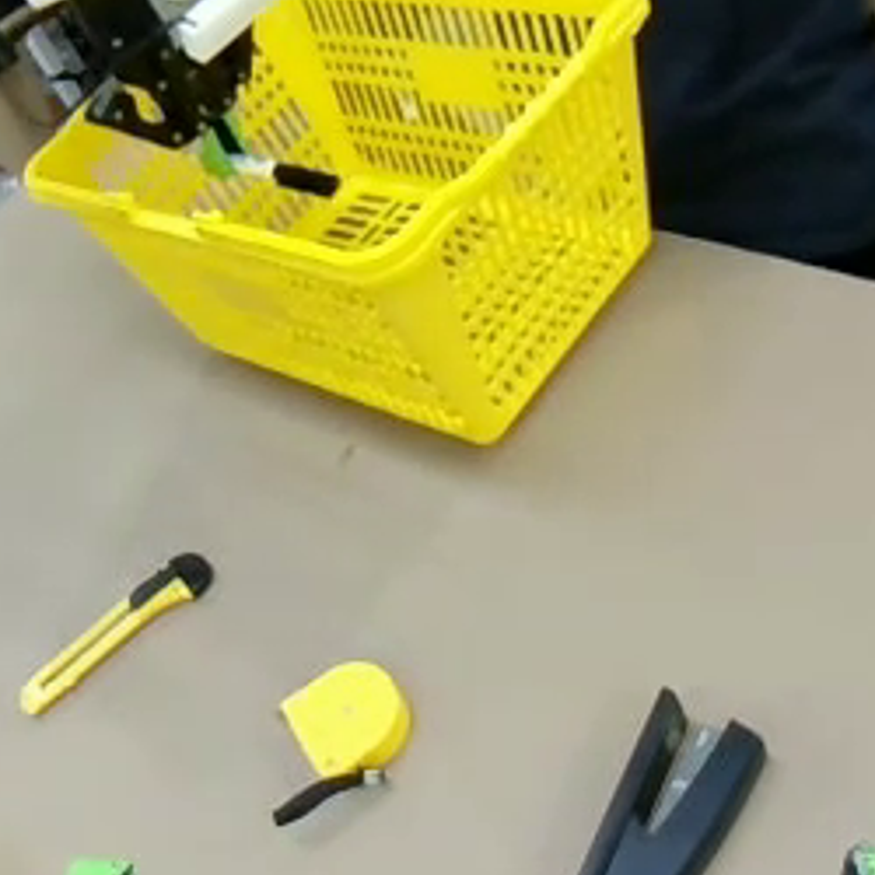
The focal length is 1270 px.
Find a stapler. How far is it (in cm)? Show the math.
Location: (691, 775)
Edge pixels: (609, 807), (710, 855)
Span in the image = √((710 − 609)² + (855 − 807)²) = 112 px
Physical span ≈ 5.0 cm
Depth = focal length × physical span / span in the image = 1270 × 5.0 / 112 = 56.7 cm
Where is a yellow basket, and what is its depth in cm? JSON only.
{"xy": [463, 103], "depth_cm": 82.7}
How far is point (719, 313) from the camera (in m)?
0.755
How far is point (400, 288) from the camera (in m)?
0.609
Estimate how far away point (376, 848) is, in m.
0.613
